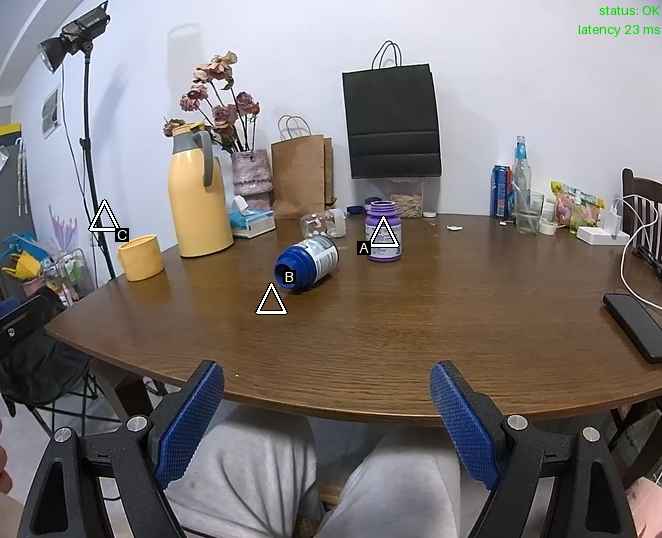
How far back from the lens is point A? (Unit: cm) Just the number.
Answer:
48.2
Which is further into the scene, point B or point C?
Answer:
point C
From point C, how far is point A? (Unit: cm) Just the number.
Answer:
157.2
